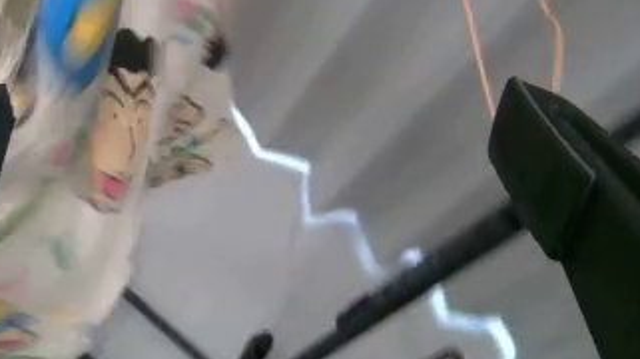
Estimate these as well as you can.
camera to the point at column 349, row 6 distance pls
1.21m
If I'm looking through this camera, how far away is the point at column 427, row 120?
1.29m
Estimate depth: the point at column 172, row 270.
1.23m
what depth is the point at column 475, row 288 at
1.52m
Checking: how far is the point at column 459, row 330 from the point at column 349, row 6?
0.77m
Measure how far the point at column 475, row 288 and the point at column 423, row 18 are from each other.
0.64m
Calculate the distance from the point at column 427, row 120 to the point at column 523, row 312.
0.52m
